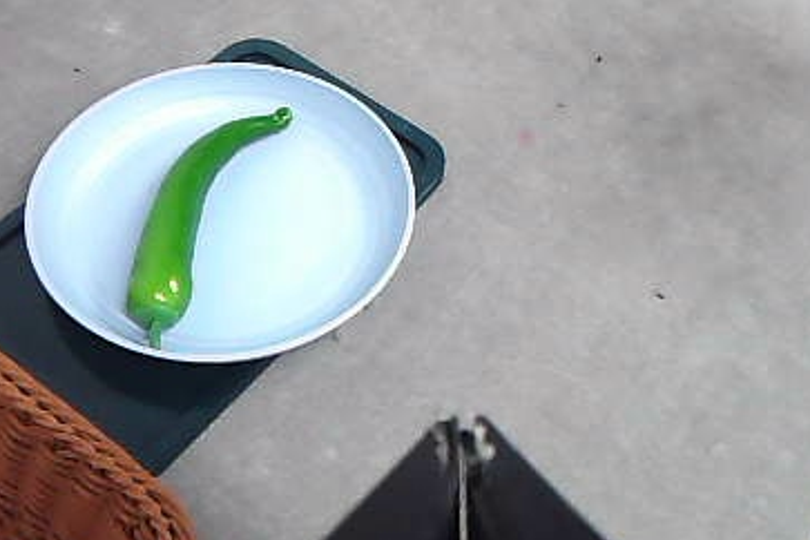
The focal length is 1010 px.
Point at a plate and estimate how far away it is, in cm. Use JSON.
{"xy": [304, 233], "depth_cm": 56.1}
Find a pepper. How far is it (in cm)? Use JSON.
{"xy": [161, 284], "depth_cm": 49.5}
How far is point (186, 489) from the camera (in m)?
0.47
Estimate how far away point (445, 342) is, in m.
0.54
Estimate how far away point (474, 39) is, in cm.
67.4
